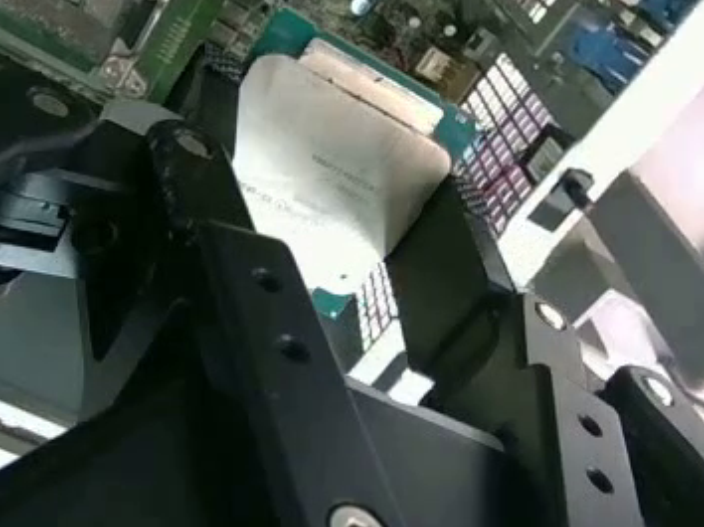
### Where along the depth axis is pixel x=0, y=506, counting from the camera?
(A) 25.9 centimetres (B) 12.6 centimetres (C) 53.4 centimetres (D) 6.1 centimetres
D

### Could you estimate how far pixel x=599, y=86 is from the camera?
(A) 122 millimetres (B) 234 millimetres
B

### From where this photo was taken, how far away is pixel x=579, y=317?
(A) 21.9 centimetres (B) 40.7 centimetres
B

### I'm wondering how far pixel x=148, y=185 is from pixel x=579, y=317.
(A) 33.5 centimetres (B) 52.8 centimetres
A

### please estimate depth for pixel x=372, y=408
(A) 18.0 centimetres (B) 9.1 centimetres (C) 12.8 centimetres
B

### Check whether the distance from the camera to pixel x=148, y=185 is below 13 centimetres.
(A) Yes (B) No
A

